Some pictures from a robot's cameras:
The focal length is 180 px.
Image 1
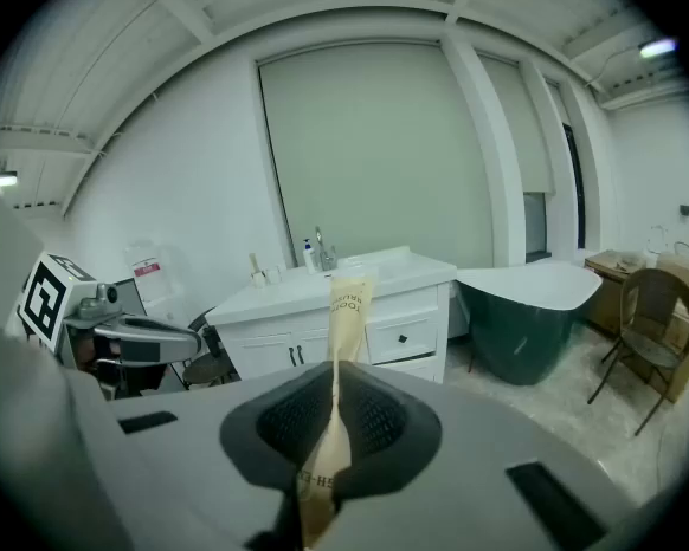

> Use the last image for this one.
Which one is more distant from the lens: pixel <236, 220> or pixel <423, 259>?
pixel <236, 220>
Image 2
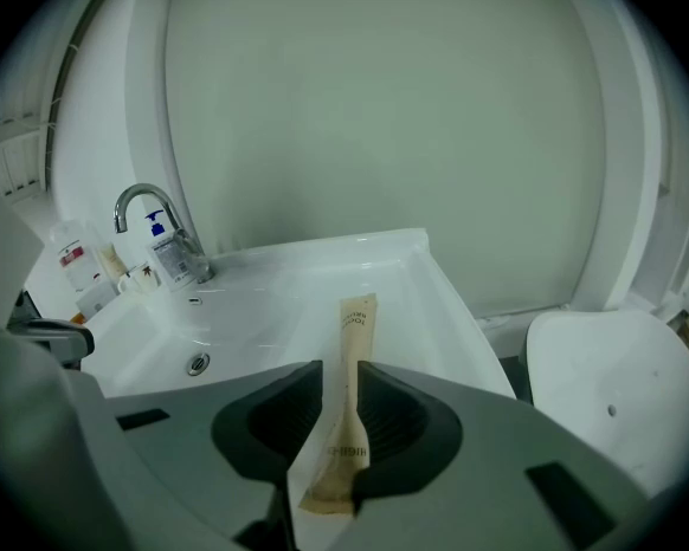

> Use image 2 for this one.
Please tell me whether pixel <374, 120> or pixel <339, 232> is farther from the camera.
pixel <339, 232>
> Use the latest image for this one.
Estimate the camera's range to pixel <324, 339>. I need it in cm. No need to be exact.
21
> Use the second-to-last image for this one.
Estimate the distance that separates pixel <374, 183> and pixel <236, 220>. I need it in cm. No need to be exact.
92
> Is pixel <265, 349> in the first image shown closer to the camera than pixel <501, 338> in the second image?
nope
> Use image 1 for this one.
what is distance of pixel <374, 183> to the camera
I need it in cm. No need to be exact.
109
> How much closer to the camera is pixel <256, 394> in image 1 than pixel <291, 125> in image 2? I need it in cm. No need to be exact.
28
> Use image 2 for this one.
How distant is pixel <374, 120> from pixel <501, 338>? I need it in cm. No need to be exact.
73
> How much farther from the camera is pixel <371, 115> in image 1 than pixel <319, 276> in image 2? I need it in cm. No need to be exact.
61
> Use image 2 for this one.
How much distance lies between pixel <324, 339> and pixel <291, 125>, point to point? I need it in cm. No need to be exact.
48
